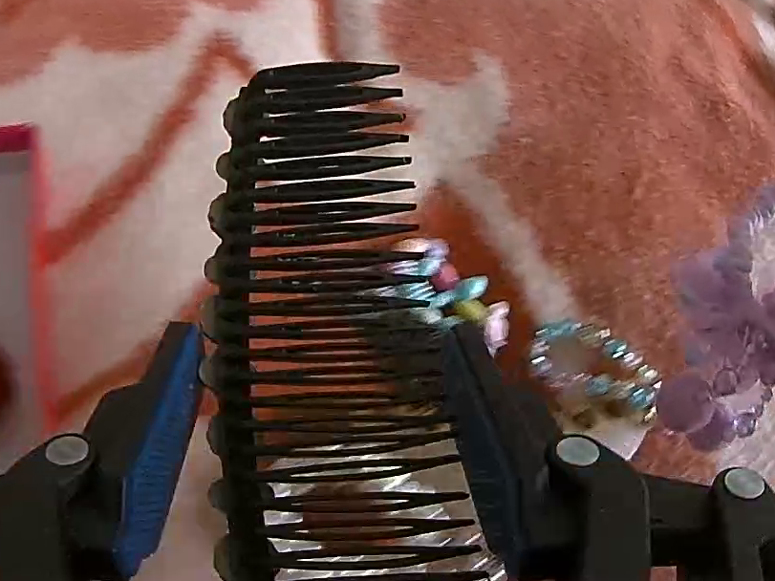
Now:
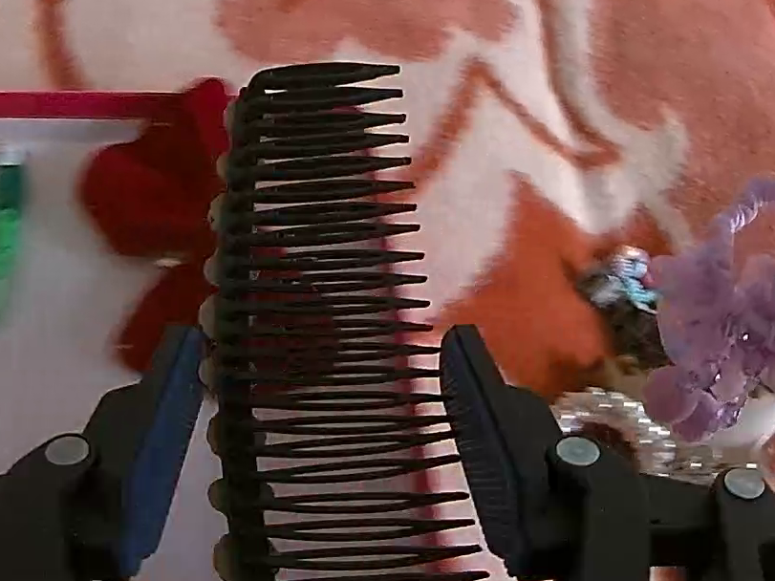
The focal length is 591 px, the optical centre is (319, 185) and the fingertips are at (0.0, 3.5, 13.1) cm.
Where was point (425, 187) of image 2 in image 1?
[127, 206]
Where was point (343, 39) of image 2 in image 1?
[62, 43]
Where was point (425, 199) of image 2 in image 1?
[124, 219]
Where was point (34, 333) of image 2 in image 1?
out of view
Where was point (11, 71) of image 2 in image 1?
out of view
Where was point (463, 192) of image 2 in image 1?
[178, 205]
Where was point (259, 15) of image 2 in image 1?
out of view
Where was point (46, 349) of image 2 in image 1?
out of view
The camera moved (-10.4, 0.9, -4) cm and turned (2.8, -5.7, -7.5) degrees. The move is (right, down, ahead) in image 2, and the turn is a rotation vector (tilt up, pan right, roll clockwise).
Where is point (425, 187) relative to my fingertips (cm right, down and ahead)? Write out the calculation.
In image 1: (127, 206)
Lens distortion: small
Corrected for the turn = (127, 206) rotated by (-2.8, 5.7, 7.5) degrees = (187, 213)
Disparity in x = 187 - 425 = -238 px
Pixels from centre = 187 - 319 = -132 px
Depth = (focal length × move right - pixels from centre × move ahead) / disparity = (591 × (-10.4) - (-132) × (-4)) / (-238) = (-6146.4 - 528) / (-238) = -6674.4 / (-238) = 28.0 cm
Right of the camera = (x - centre x) × depth / focal length = (425 - 319) × 28.0 / 591 = 5.0 cm
Down from the camera = (y - centre y) × depth / focal length = (187 - 185) × 28.0 / 591 = 0.1 cm
From the fingertips = (right, down, depth) - fingertips = (5.0, 0.1, 28.0) - (0.0, 3.5, 13.1) = (5.0, -3.4, 14.9) cm
Is that point where the fingertips would close? no
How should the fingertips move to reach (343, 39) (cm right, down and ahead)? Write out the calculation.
In image 1: (62, 43)
Lens distortion: too large to triangulate
Estimated depth ≈ 31.8 cm
Right of the camera = (x - centre x) × depth / focal length = (343 - 319) × 31.8 / 591 = 1.3 cm
Down from the camera = (y - centre y) × depth / focal length = (39 - 185) × 31.8 / 591 = -7.9 cm
From the fingertips = (right, down, depth) - fingertips = (1.3, -7.9, 31.8) - (0.0, 3.5, 13.1) = (1.3, -11.4, 18.7) cm
Is that point where the fingertips would close? no
